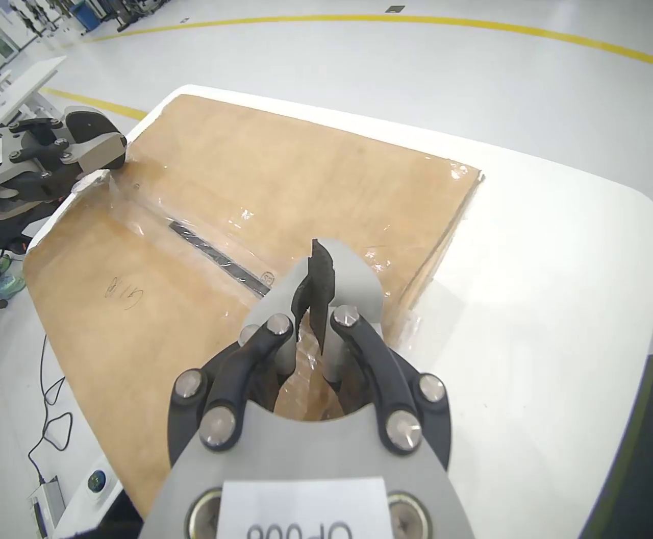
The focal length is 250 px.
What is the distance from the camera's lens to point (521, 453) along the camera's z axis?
0.187 m

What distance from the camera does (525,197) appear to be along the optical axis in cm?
27.3

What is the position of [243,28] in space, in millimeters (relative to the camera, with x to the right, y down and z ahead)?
(-696, -2172, 2165)

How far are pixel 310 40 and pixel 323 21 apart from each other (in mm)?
287

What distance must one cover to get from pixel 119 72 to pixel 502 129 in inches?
148.57

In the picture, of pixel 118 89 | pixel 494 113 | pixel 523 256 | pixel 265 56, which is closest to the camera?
pixel 523 256

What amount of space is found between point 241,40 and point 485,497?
9.791 feet

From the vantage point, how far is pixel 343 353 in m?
0.087

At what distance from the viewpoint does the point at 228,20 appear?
7.737ft

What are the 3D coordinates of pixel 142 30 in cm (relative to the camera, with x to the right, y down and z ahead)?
(-242.7, -317.6, 307.2)

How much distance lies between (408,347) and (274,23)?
9.482ft

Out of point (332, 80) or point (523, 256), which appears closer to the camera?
point (523, 256)

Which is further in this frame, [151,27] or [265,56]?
[151,27]

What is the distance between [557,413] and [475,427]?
0.072m

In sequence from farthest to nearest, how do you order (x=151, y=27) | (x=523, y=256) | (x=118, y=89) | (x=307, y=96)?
(x=151, y=27), (x=118, y=89), (x=307, y=96), (x=523, y=256)

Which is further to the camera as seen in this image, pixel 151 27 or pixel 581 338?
pixel 151 27

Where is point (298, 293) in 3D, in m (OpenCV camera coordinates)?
(-0.008, 0.014, 0.104)

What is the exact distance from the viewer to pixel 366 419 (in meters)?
0.061

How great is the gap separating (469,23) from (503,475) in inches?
89.08

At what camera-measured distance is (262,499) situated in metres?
0.049

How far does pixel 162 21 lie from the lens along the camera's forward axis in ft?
9.891

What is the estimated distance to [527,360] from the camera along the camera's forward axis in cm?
21.3

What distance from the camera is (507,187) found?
0.931ft
